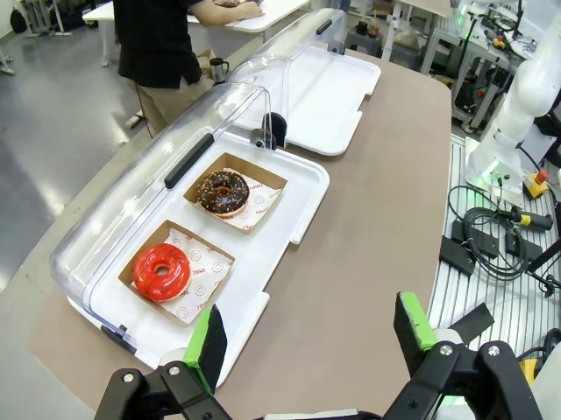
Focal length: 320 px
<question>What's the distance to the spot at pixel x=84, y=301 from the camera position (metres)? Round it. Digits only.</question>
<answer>0.36</answer>
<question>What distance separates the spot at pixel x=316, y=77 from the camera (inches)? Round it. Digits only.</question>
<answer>38</answer>
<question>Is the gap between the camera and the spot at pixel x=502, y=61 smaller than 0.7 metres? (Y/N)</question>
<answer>N</answer>
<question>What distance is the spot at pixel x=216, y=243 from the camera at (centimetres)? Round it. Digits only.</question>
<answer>53</answer>
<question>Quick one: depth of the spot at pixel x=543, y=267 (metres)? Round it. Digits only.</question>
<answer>0.74</answer>
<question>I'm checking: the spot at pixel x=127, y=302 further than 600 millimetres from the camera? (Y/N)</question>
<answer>N</answer>
